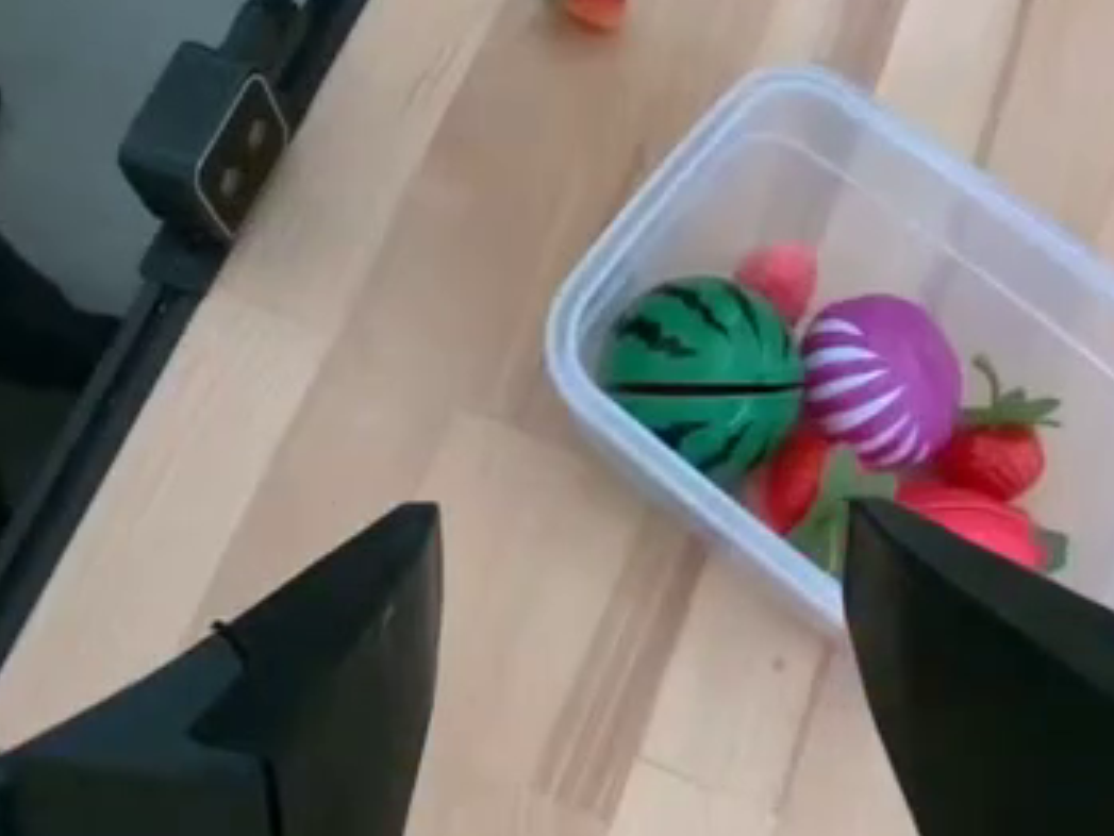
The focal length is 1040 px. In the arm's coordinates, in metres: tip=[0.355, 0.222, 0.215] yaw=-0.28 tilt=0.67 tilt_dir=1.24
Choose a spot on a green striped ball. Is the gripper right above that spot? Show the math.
Green striped ball: pixel (694, 362)
Going straight down, the gripper lands at: (544, 644)
Gap right in the picture ≈ 0.038 m
Gap up in the picture ≈ 0.071 m
Picture right, in the arm's axes = (cos(yaw), sin(yaw)) = (cos(-0.28), sin(-0.28)) = (0.961, -0.276)
Picture up, in the arm's axes = (-sin(yaw), cos(yaw)) = (0.276, 0.961)
Move = gap right * picture right + gap up * picture up = 0.038 * (0.961, -0.276) + 0.071 * (0.276, 0.961) = (0.056, 0.058) m
Target = tip + move = (0.355, 0.222) + (0.056, 0.058) = (0.411, 0.280) m
Distance to move = sqrt(0.056^2 + 0.058^2) = 0.081 m
Lined up (within 0.02 m)? 0.081 >= 0.02, so no
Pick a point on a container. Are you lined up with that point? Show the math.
Container: pixel (1080, 362)
Going straight down, the gripper lands at: (544, 644)
Gap right in the picture ≈ 0.152 m
Gap up in the picture ≈ 0.077 m
Picture right, in the arm's axes = (cos(yaw), sin(yaw)) = (cos(-0.28), sin(-0.28)) = (0.961, -0.276)
Picture up, in the arm's axes = (-sin(yaw), cos(yaw)) = (0.276, 0.961)
Move = gap right * picture right + gap up * picture up = 0.152 * (0.961, -0.276) + 0.077 * (0.276, 0.961) = (0.167, 0.032) m
Target = tip + move = (0.355, 0.222) + (0.167, 0.032) = (0.522, 0.254) m
Distance to move = sqrt(0.167^2 + 0.032^2) = 0.170 m
Lined up (within 0.02 m)? 0.170 >= 0.02, so no
